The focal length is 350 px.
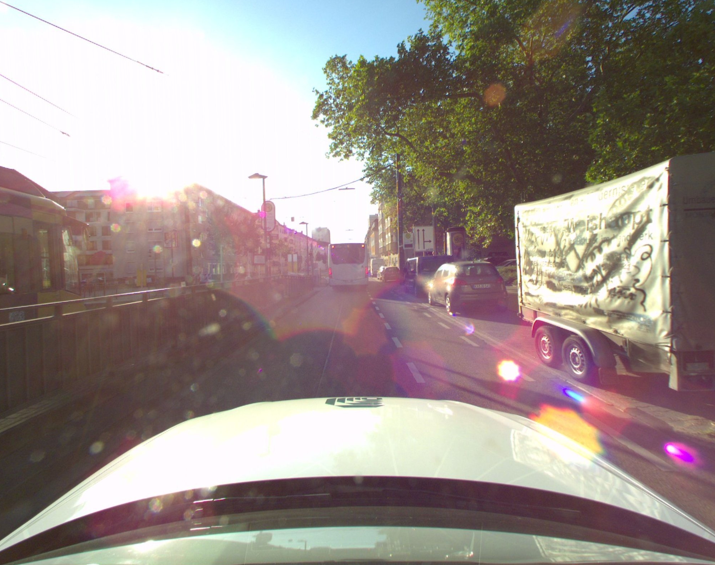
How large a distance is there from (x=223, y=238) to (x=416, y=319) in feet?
97.7

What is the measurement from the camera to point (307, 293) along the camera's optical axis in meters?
19.6

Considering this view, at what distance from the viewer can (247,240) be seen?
4300cm

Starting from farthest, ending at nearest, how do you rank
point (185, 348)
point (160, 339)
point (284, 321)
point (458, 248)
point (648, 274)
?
1. point (458, 248)
2. point (284, 321)
3. point (185, 348)
4. point (160, 339)
5. point (648, 274)

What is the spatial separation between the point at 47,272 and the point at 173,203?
4582cm

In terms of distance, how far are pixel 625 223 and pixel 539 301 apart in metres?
2.03

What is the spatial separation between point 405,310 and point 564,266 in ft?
24.2

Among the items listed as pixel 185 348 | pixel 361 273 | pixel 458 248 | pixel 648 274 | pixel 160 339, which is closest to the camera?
pixel 648 274

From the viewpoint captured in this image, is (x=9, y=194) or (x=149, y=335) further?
(x=9, y=194)

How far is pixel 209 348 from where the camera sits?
246 inches

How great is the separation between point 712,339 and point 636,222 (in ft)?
4.14

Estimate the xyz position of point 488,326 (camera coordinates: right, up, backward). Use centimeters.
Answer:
(311, -104, -849)

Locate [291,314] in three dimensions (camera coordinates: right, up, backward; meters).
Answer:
(-2.22, -1.03, -11.52)

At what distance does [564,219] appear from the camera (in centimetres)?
485

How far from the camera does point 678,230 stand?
11.0 feet

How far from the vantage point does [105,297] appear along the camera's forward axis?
396 centimetres

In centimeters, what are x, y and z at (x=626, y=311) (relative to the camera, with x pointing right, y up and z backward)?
(293, -30, -390)

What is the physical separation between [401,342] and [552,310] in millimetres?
2851

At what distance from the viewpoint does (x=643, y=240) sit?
3585 millimetres

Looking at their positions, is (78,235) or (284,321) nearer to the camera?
(78,235)

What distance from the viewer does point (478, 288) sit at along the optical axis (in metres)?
10.4

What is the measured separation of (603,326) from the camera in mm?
4317

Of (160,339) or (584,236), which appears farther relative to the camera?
(160,339)
